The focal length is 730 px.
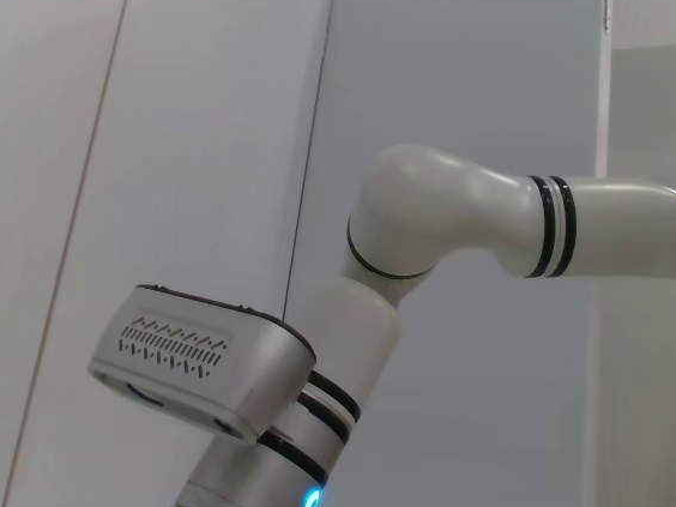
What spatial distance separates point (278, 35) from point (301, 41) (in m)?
0.065

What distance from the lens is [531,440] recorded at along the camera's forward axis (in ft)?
2.614

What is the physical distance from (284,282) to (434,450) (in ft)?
0.954

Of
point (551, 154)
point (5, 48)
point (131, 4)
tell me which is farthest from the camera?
point (551, 154)

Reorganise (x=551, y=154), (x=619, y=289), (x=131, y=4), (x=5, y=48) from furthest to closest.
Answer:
(x=619, y=289) → (x=551, y=154) → (x=131, y=4) → (x=5, y=48)

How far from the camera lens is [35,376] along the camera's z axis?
1.981 feet

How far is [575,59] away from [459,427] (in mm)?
471

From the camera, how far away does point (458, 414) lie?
83.7cm

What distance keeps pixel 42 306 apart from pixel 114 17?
27.6 cm

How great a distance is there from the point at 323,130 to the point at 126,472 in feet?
1.759

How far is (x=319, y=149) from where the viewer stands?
3.359ft

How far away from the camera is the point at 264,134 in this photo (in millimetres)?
923

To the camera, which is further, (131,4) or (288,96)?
(288,96)

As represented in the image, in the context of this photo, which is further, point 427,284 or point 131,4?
point 427,284

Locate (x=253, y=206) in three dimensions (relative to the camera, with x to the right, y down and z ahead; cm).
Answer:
(-10.4, -5.8, 90.0)

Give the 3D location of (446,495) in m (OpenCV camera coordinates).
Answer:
(0.120, 0.268, 0.817)

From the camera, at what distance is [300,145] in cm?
100.8

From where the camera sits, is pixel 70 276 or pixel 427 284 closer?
pixel 70 276

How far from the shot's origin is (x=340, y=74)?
104.9 cm

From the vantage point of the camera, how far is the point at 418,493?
83.0 cm

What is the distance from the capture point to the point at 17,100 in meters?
0.584

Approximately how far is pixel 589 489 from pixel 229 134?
55.2 centimetres

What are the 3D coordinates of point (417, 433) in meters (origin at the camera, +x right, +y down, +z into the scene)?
(0.092, 0.208, 0.850)
